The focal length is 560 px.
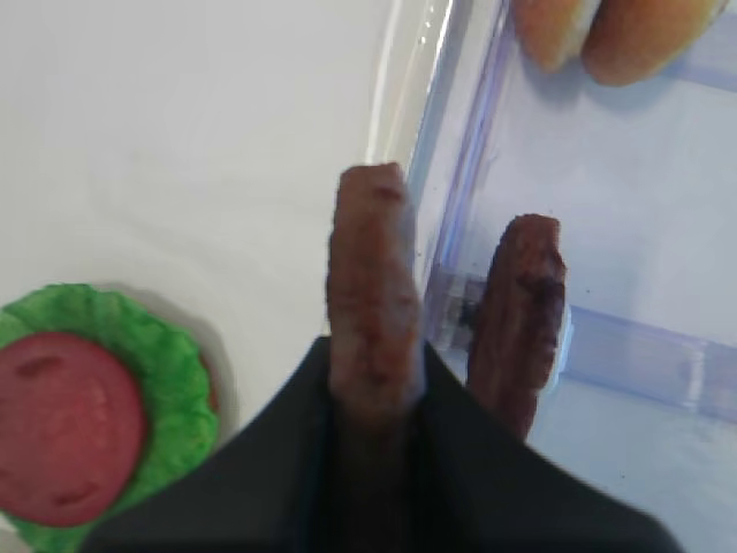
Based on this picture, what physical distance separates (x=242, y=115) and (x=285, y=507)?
9.27 inches

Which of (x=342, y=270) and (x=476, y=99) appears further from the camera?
(x=476, y=99)

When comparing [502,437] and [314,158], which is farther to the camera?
[314,158]

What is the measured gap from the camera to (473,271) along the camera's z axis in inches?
10.43

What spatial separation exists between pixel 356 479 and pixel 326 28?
0.756 feet

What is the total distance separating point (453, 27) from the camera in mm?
263

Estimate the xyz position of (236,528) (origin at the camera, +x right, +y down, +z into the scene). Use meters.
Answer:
(-0.013, 0.026, 0.055)

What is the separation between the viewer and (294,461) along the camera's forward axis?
7.2cm

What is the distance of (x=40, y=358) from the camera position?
245 millimetres

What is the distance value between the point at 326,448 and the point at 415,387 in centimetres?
1.7

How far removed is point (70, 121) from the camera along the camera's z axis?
0.274 meters

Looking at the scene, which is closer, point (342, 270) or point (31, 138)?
point (342, 270)

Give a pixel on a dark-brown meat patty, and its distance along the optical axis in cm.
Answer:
(369,277), 8.9 cm

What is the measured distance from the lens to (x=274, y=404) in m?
0.089

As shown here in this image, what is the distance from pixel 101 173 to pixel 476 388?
0.665ft

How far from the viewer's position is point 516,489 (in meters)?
0.065

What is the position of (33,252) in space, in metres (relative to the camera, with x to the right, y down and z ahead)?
(-0.165, -0.003, 0.277)

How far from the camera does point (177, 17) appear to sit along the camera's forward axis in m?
0.270
